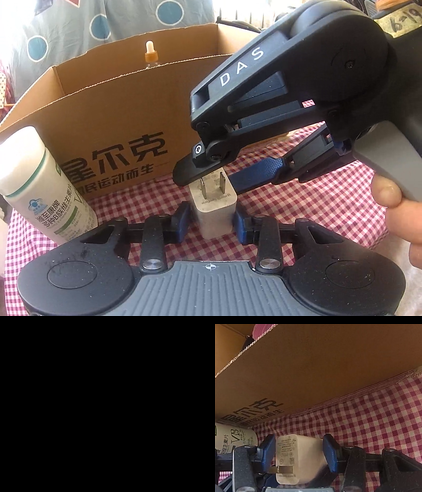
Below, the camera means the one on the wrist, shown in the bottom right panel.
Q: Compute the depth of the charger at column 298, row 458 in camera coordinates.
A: Around 10.8 cm.
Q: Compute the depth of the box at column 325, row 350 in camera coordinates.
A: Around 10.8 cm.
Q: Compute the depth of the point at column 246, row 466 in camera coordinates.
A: Around 7.6 cm.
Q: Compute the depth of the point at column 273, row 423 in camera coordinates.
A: Around 22.4 cm.
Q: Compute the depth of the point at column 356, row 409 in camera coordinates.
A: Around 16.6 cm.
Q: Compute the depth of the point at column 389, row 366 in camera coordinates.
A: Around 13.1 cm.
